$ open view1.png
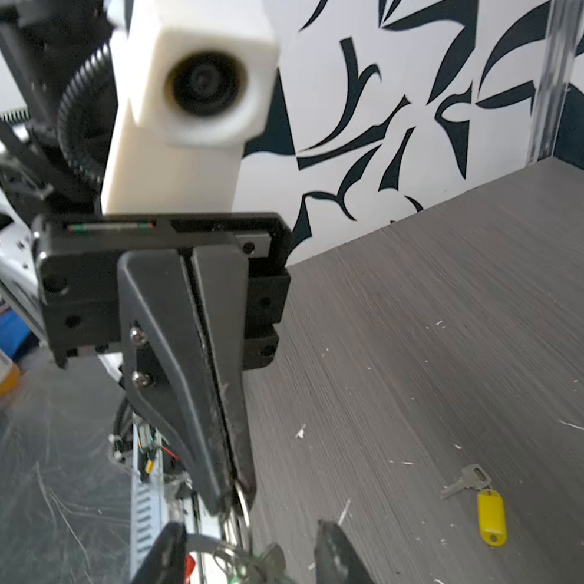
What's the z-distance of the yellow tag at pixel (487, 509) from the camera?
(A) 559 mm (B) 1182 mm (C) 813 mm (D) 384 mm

(D) 384 mm

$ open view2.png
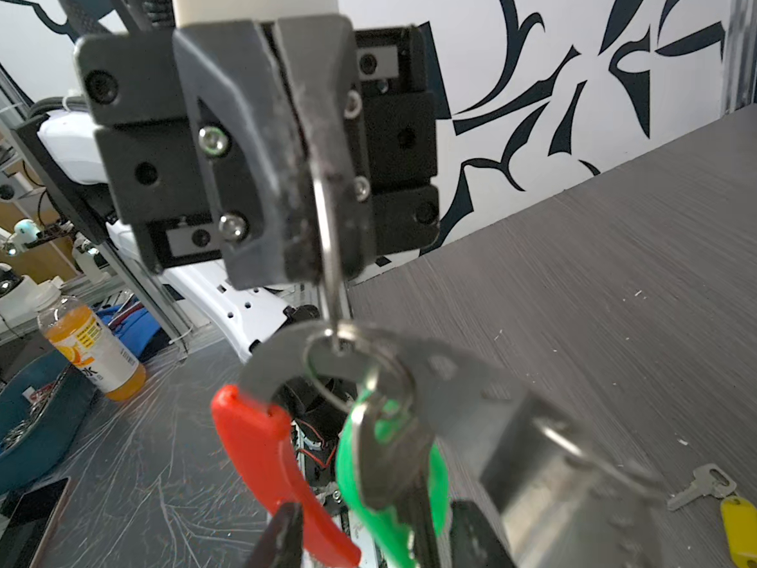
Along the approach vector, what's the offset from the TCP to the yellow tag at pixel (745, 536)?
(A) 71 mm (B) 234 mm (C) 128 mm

(C) 128 mm

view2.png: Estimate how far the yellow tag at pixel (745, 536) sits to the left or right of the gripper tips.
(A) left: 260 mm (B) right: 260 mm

(B) right: 260 mm

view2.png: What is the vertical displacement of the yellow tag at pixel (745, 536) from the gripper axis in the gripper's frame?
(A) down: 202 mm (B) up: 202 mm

(A) down: 202 mm

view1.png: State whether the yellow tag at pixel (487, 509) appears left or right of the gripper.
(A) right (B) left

(A) right

